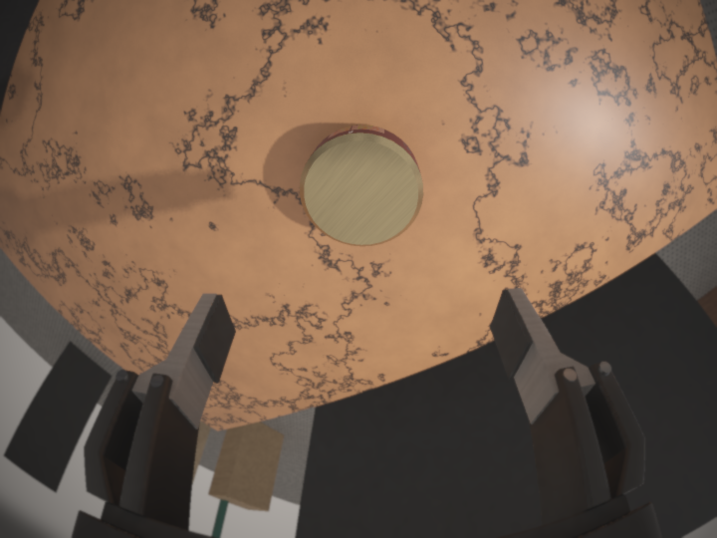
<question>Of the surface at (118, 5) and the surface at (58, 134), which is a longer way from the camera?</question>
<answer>The surface at (58, 134).</answer>
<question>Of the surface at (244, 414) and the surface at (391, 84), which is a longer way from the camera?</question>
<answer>The surface at (244, 414).</answer>
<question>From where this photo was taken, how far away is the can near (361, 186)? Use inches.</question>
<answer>~8.1 inches.</answer>
